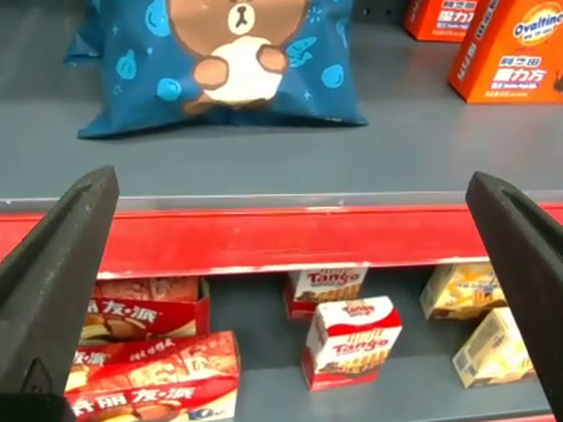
Prompt: For this image, determine the depth of the blue bag at pixel (222, 44). Use inches. A rough figure will do. Say it as you would aloud.
Response: Twelve inches

Prompt: depth from camera for the point at (59, 172)
Use inches. A rough figure will do. Say it as you would aloud.
Response: Eleven inches

Prompt: What's the straight distance from the point at (176, 262) over to the point at (215, 102)? Use inches. A rough figure will do. Say it as you would aloud.
Response: Four inches

